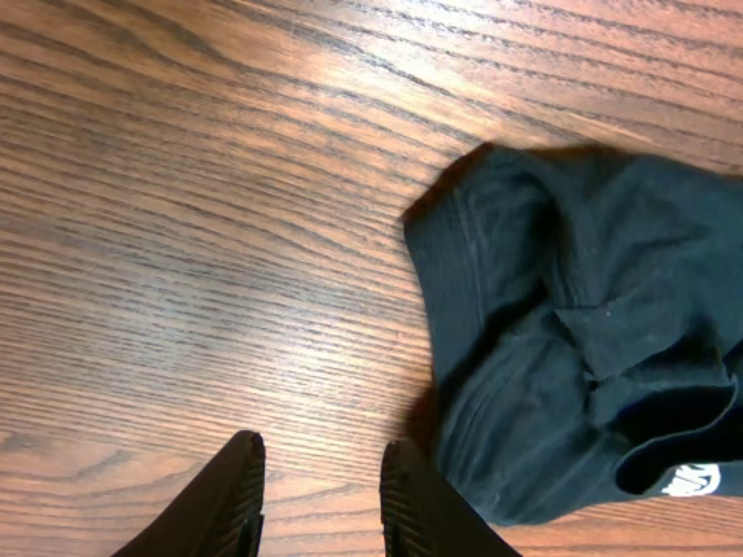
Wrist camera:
the small white neck label sideways correction - Right 15.4 centimeters
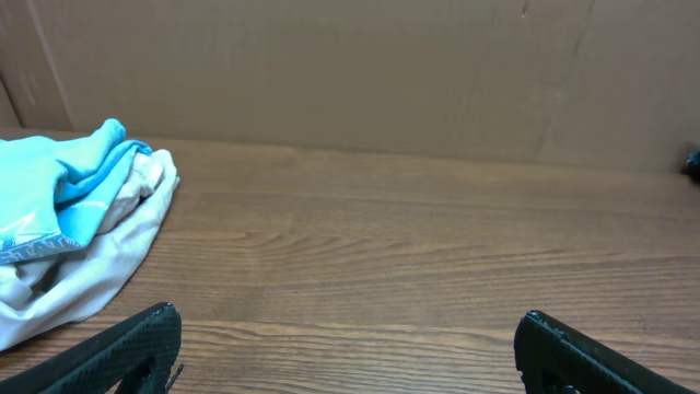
the cloth at (57, 288) sideways correction - Left 21.2 centimeters
